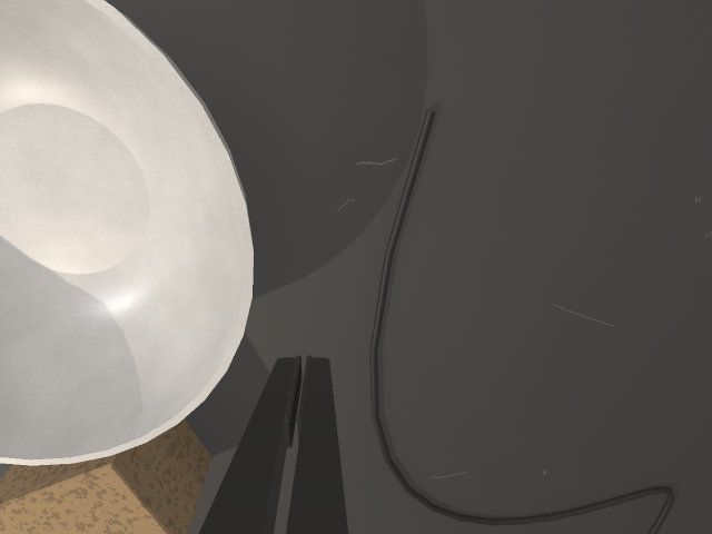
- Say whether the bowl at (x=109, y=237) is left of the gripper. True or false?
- True.
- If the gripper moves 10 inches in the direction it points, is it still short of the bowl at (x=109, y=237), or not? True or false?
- False.
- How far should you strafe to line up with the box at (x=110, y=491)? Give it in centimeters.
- Left: 9.4 centimeters.
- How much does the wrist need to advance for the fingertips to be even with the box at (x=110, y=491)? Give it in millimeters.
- Approx. 77 millimeters.
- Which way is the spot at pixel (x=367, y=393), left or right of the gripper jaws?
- Right.
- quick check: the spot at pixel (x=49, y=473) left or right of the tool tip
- Left.
